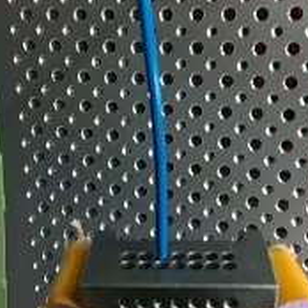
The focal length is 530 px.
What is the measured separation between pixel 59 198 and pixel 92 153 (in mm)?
48

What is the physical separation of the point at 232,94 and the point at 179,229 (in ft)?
0.342

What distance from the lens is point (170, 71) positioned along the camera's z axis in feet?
1.159

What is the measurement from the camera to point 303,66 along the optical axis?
32.7 centimetres

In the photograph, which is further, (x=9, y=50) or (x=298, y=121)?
(x=9, y=50)

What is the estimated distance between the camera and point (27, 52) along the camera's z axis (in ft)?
1.254

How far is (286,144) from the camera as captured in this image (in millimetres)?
346

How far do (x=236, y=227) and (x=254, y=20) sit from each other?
0.138 meters

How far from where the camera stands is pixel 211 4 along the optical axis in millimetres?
335

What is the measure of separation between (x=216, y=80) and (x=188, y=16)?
0.043 meters

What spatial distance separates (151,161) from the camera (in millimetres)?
372

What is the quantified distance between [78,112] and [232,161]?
0.115 m

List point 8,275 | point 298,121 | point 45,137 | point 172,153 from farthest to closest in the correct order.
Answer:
point 8,275, point 45,137, point 172,153, point 298,121

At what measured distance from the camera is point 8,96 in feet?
1.299

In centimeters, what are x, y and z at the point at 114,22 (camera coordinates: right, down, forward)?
(-2.6, -8.6, 35.7)

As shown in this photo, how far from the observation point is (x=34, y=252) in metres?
0.424

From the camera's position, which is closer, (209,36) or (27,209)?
(209,36)

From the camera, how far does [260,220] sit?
35.9 centimetres

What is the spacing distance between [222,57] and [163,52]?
39mm

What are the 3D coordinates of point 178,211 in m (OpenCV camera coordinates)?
(0.017, 0.041, 0.378)

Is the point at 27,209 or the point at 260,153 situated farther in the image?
the point at 27,209

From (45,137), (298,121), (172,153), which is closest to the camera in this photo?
(298,121)

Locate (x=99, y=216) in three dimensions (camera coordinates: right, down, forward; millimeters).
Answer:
(-40, 47, 397)
